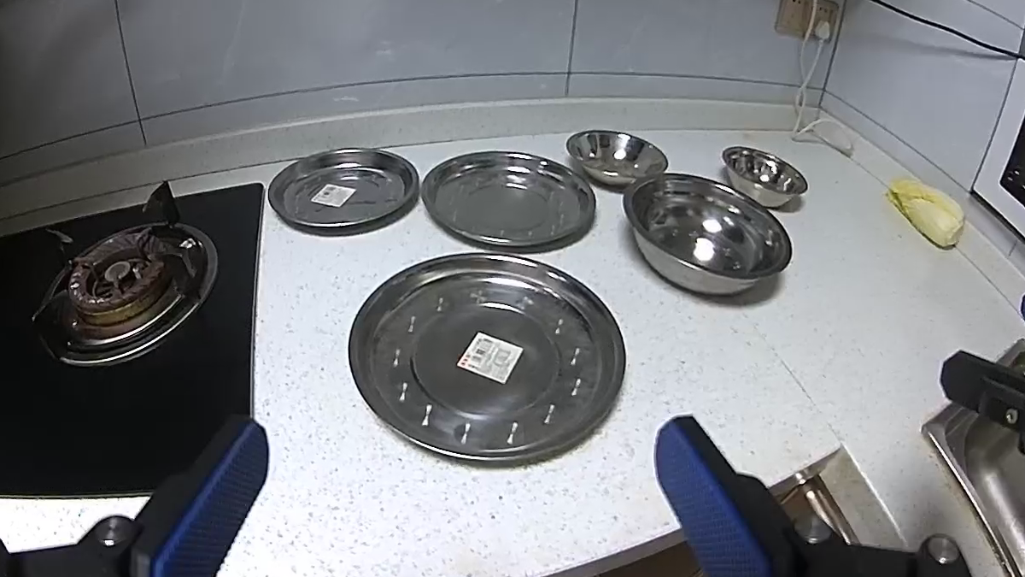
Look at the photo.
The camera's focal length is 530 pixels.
- Which way must the labelled plate at column 496, row 359 move to reach the large bowl at column 710, row 239, left or right?
= right
- Is the width of the labelled plate at column 496, row 359 shorter than 38 centimeters? Yes or no?
= yes
- Hey, in this wrist-cam shot, is the large bowl at column 710, row 239 down or up from the labelled plate at column 496, row 359?
= up
